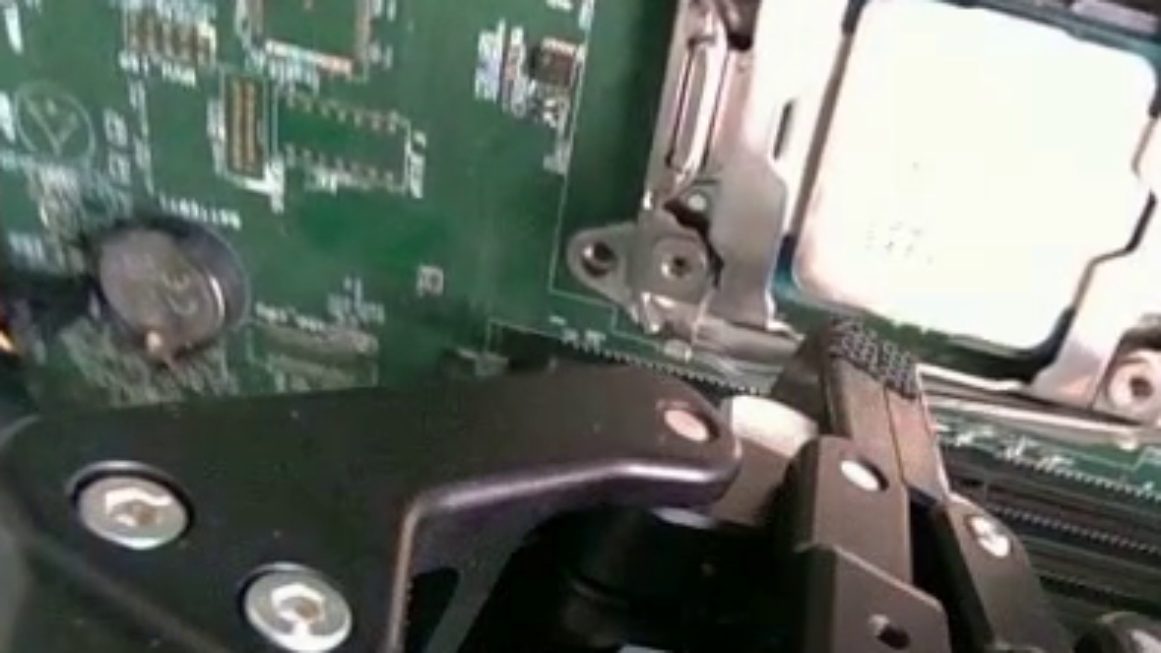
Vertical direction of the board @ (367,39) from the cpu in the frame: up
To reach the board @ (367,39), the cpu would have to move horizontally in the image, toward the left.
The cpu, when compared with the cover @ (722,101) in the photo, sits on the right.
